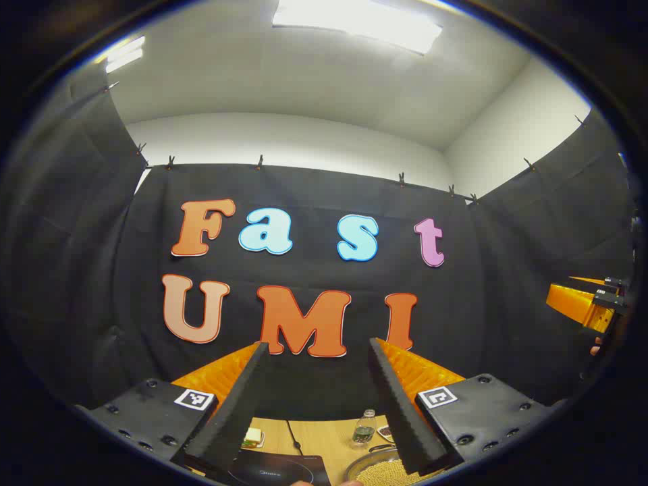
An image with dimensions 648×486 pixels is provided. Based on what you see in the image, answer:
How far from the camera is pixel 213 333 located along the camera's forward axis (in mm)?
639

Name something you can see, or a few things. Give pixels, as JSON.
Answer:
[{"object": "dark glossy induction cooktop", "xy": [279, 468]}, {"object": "wooden table", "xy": [320, 439]}, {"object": "pot", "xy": [385, 468]}, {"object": "small clear bottle", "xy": [364, 427]}]

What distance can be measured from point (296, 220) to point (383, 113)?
6.553 ft

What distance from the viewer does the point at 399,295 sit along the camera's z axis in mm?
788

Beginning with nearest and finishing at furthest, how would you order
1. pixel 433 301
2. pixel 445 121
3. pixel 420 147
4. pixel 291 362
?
pixel 291 362
pixel 433 301
pixel 445 121
pixel 420 147

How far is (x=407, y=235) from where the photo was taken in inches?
36.46

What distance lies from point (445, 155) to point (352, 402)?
293.1 centimetres

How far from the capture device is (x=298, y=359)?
2.126ft

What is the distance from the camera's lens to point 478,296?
0.81m

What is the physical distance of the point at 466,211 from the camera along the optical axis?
1044 mm

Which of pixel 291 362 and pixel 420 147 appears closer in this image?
pixel 291 362

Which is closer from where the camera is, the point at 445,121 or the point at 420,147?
the point at 445,121

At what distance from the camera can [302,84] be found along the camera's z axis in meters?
1.63

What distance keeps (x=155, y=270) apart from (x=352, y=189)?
3.318 feet

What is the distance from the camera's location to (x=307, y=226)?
0.89m

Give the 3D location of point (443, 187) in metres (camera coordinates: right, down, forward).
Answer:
(1.305, -0.678, 2.007)

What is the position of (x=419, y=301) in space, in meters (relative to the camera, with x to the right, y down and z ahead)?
(0.395, 0.270, 0.788)

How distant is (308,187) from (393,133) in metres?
1.95
